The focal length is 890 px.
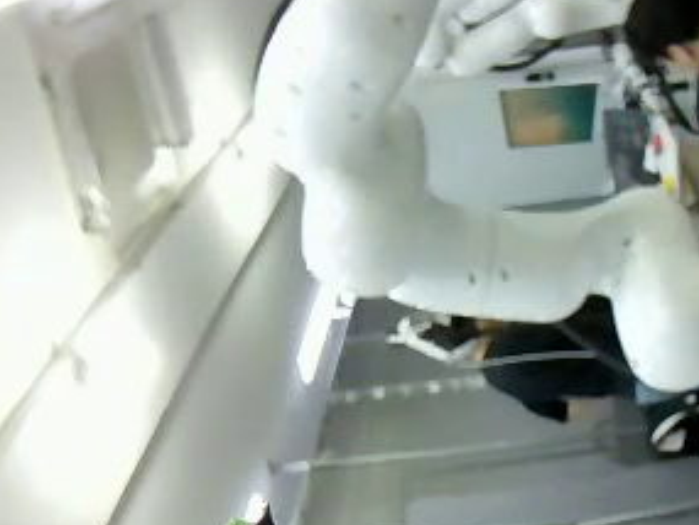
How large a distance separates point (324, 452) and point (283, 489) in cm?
55.4

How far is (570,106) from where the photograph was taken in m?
3.46

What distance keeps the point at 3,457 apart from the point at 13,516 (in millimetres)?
160

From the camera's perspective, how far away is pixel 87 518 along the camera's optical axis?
8.443ft

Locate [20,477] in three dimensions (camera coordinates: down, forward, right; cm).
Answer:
(57.2, 230.6, -91.4)

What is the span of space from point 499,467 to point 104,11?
273.8 centimetres

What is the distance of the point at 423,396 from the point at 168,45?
7.597 feet

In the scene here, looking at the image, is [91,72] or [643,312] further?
[91,72]

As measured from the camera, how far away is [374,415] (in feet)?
15.41

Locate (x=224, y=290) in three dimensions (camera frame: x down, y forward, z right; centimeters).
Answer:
(11.7, 377.9, -53.3)

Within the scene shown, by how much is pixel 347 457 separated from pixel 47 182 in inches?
94.05

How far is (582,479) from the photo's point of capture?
13.315 feet

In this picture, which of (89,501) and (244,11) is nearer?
(89,501)

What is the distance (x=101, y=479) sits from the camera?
269.7 centimetres

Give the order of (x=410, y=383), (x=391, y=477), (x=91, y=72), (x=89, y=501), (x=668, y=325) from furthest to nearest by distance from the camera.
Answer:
(x=410, y=383)
(x=391, y=477)
(x=91, y=72)
(x=89, y=501)
(x=668, y=325)

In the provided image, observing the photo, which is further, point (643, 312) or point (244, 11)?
point (244, 11)

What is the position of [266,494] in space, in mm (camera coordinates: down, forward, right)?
(1008, 3843, -383)

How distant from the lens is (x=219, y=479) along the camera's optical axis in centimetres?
346.1

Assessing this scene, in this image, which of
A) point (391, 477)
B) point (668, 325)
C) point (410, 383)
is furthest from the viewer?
point (410, 383)

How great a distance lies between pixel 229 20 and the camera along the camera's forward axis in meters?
4.21

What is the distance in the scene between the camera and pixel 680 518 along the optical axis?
146.09 inches

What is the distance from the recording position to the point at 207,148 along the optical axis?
12.547ft

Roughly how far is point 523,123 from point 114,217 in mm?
1629
